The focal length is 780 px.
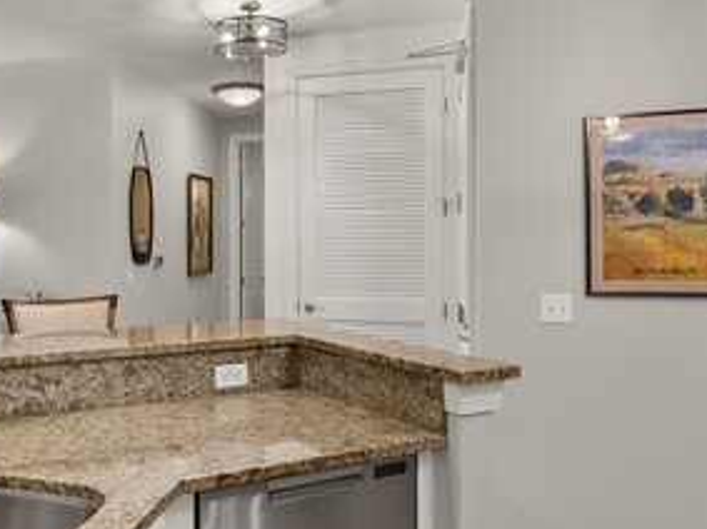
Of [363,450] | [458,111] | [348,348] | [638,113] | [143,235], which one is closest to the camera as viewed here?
[363,450]

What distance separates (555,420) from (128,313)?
3.01 metres

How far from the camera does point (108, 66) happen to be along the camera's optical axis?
4.88 metres

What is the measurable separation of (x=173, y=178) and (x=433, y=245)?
257 cm

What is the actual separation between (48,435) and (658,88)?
248 centimetres

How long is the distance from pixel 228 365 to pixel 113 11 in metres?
2.47

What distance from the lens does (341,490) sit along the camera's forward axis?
179cm

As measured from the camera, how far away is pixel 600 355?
3172mm

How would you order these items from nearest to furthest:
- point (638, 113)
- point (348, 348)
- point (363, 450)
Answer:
point (363, 450) < point (348, 348) < point (638, 113)

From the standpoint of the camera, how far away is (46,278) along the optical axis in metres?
5.02

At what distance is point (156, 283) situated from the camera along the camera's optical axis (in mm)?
5682

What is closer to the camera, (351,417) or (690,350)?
(351,417)

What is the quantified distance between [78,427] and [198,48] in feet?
11.2

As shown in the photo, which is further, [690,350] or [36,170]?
[36,170]

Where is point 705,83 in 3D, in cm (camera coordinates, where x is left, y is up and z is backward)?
(-122, 65, -306)

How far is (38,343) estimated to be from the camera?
2.18m

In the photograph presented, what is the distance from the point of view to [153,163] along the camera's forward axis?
5612 mm

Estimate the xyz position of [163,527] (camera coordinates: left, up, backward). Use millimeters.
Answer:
(366, -505, -1459)

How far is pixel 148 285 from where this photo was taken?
5.53 m

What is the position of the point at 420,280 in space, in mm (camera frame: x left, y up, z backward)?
(-339, -87, -4416)

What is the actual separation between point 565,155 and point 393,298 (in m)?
1.53

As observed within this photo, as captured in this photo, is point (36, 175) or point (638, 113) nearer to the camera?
point (638, 113)

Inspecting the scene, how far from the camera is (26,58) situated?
492 centimetres
